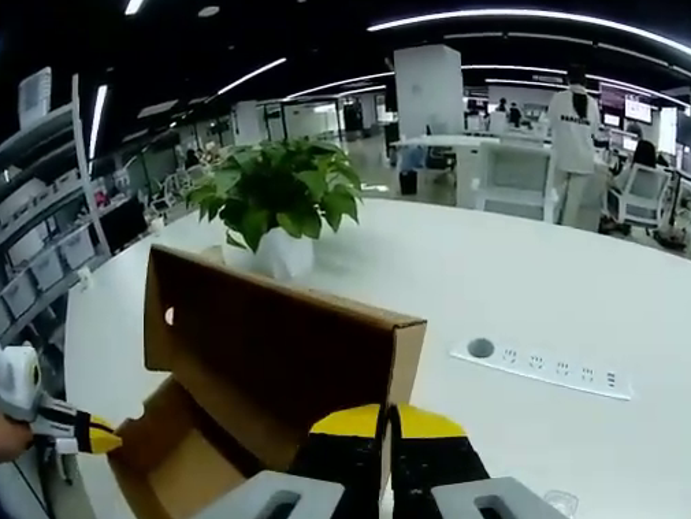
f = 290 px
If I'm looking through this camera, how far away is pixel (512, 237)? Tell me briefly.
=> About 0.670m.
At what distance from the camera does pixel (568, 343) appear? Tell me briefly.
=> Roughly 0.333m.
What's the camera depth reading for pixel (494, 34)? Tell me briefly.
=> Estimated at 3.315m.
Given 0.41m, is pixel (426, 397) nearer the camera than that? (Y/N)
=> Y.
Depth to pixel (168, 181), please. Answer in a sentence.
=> The depth is 4.534m.
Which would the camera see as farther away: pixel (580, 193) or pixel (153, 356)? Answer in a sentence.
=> Pixel (580, 193) is further.
